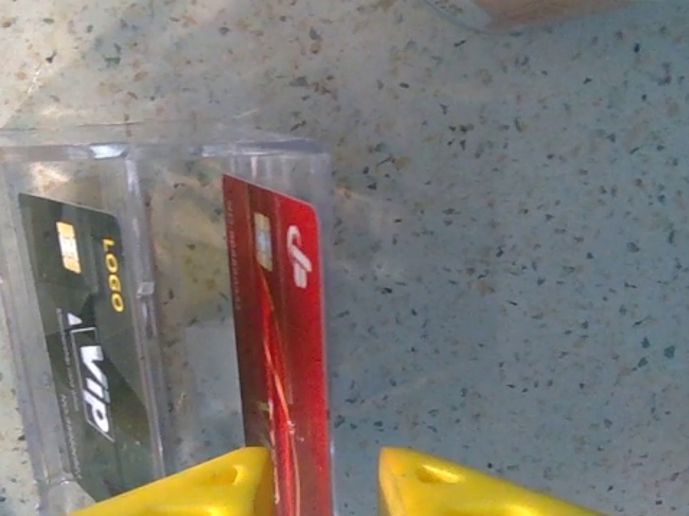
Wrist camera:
In a mirror-image copy of this picture, where would the black credit card @ (85, 333) be relative to the red credit card @ (284, 346): left or right? right
In a mirror-image copy of this picture, where would the red credit card @ (284, 346) be relative to the black credit card @ (85, 333): left or right? left
